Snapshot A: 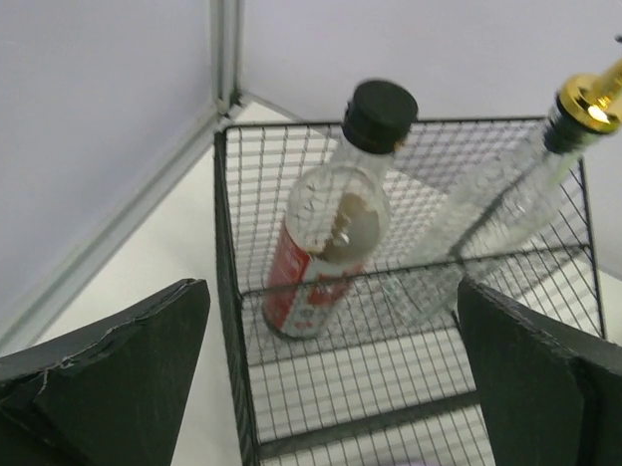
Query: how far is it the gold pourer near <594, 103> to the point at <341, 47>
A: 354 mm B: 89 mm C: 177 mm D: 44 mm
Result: A
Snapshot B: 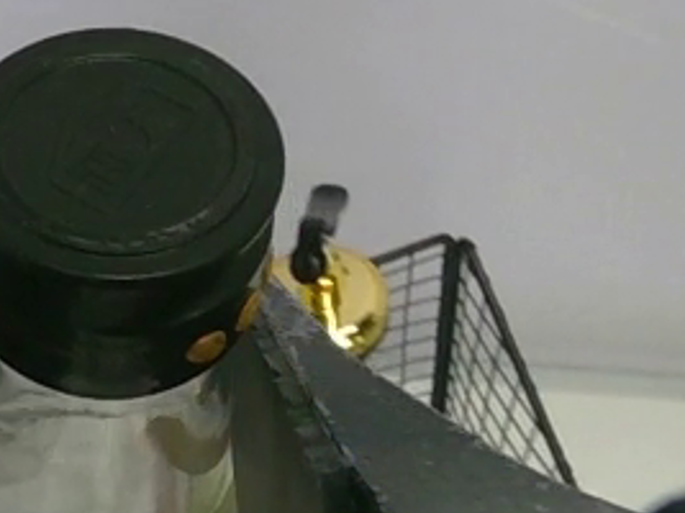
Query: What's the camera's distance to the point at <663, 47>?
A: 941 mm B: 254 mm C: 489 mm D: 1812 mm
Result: C
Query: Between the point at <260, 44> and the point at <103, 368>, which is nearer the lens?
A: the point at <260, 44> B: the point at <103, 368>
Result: B
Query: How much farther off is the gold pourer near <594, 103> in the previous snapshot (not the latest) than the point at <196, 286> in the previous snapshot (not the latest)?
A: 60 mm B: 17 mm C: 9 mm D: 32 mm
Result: A
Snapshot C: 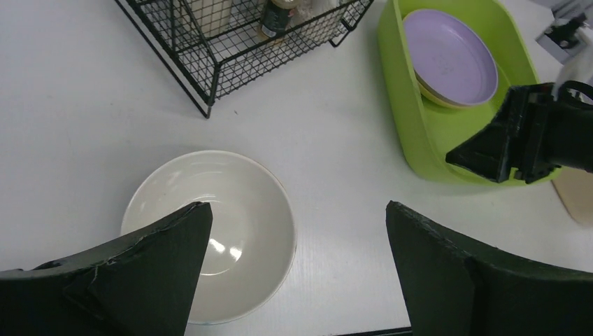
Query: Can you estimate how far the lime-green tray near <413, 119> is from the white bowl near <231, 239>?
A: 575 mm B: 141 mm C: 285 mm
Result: C
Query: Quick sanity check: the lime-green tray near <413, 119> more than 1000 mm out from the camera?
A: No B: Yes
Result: A
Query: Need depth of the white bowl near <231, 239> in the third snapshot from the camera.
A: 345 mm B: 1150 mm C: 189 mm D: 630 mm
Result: A
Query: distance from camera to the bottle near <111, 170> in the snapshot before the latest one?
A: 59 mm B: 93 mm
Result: B
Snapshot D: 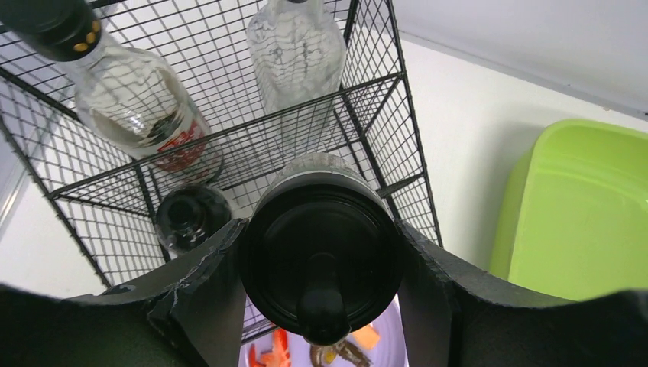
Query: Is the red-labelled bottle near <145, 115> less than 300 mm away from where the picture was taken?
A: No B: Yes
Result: B
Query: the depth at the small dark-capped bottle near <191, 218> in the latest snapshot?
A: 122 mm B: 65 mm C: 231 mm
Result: C
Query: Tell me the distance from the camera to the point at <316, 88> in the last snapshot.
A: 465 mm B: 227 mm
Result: B
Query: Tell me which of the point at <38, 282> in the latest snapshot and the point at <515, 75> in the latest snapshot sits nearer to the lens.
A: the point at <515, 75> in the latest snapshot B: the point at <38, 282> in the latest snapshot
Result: B
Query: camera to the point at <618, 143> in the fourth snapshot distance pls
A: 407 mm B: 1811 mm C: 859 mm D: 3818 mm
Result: A
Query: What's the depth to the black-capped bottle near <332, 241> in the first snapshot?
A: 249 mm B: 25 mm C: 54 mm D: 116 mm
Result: A
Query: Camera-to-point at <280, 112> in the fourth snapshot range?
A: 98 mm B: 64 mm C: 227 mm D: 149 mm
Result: C
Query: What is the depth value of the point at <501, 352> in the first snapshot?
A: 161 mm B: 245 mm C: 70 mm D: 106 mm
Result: D
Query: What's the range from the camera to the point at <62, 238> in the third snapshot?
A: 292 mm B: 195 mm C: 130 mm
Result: A
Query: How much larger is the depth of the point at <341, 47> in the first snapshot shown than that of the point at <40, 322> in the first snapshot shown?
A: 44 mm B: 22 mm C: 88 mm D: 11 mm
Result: C
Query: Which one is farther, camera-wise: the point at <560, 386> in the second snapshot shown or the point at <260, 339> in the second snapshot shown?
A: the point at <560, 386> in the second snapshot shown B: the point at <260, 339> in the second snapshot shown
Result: A
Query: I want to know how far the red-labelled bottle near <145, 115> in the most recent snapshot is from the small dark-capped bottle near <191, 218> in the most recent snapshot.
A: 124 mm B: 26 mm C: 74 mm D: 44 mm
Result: C
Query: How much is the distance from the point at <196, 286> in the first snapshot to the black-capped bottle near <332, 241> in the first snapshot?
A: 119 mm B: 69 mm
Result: A
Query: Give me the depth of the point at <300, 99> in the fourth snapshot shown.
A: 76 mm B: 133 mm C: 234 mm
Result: C
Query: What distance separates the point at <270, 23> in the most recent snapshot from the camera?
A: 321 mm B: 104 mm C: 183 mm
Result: C
